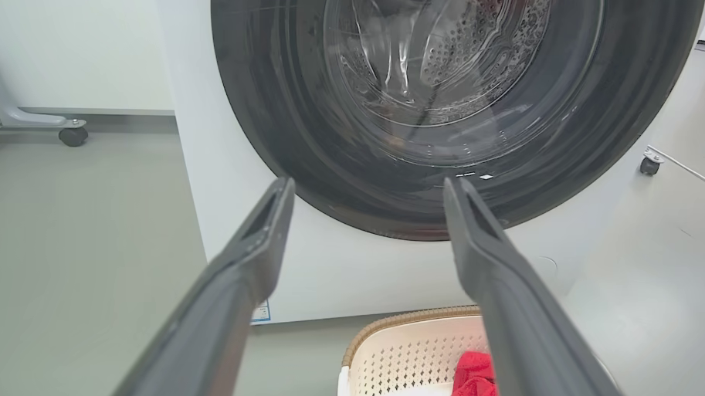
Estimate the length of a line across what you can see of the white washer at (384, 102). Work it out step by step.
True size ≈ 56.2 cm
Opposite edges: (175, 102), (662, 102)
Size in pixels = 662 - 175 = 487 px
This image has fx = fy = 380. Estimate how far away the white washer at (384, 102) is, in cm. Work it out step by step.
Depth = focal length * true size / size in pixels = 380 * 56.2 / 487 = 43.9 cm
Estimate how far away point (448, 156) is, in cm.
47.8
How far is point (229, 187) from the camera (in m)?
0.464
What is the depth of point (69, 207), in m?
0.844
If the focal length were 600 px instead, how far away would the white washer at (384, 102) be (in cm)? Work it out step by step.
Depth = focal length * true size / size in pixels = 600 * 56.2 / 487 = 69.2 cm
